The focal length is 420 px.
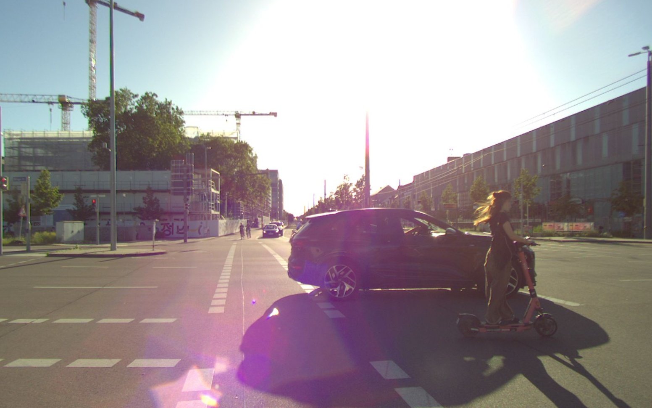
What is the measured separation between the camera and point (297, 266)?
7621 millimetres

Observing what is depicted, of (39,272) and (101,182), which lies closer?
(39,272)

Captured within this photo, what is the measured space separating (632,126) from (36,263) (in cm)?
6485

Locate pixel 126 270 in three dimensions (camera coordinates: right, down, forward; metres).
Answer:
(-6.06, 1.95, 12.20)

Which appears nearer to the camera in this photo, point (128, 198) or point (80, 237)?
point (80, 237)

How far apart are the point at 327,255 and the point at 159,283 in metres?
4.70

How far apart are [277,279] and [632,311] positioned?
17.7ft

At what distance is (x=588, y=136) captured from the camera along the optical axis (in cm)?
6371

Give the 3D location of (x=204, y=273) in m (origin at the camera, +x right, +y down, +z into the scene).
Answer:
(-3.45, 1.90, 11.53)

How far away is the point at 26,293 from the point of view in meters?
8.20

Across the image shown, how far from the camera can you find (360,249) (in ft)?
24.9

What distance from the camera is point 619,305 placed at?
6.85 m

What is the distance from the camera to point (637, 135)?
55.2 metres

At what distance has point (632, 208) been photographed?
2063 inches

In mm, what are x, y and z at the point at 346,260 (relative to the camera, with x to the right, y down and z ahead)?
(360, 979, 7539)

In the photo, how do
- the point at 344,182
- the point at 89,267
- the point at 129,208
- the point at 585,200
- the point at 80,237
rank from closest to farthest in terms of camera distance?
1. the point at 89,267
2. the point at 80,237
3. the point at 344,182
4. the point at 129,208
5. the point at 585,200

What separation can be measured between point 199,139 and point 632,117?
63.9 metres

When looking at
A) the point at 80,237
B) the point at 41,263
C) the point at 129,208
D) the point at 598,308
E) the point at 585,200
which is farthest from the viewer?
the point at 585,200

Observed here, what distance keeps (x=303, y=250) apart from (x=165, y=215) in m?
50.7

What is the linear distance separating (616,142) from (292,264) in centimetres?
6440

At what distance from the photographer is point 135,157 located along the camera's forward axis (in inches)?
2620

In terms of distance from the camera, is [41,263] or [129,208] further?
[129,208]

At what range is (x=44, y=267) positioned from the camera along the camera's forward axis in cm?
1264
